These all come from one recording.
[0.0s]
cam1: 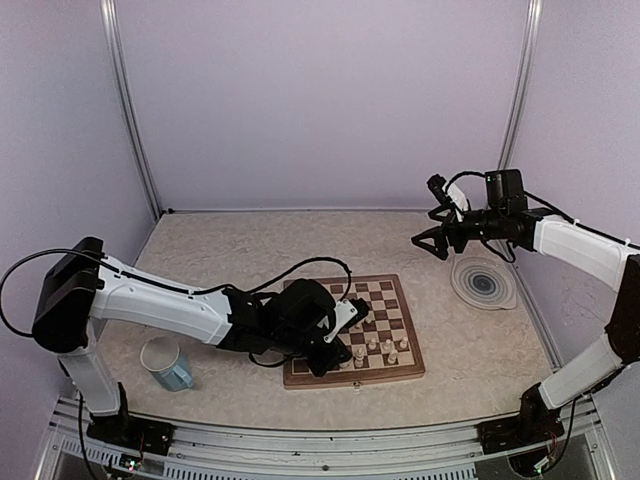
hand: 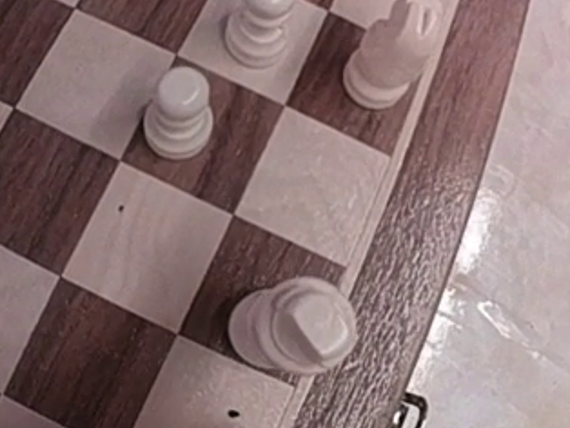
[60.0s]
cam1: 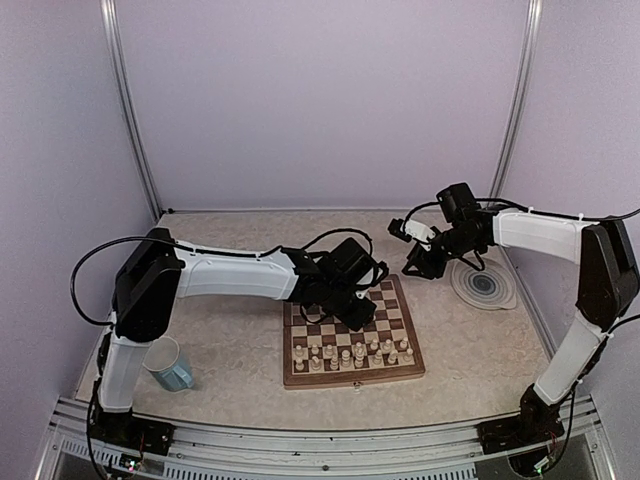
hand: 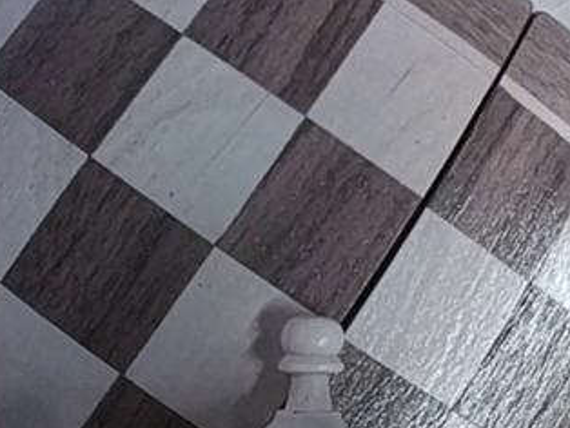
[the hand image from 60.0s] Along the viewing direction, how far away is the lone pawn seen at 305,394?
~11.1 cm
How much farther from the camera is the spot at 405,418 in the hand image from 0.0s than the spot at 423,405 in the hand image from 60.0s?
3.5 cm
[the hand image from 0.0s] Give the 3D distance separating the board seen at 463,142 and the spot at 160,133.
~7.9 cm
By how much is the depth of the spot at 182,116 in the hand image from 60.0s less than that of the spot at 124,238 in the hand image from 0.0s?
2.2 cm
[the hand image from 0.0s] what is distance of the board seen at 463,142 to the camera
~16.6 cm
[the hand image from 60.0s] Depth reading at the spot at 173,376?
~11.8 cm
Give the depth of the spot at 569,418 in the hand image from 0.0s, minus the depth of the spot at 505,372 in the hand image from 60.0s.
5.7 cm
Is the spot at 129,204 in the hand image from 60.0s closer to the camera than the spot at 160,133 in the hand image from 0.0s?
Yep
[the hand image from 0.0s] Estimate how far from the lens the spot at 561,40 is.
~21.0 cm
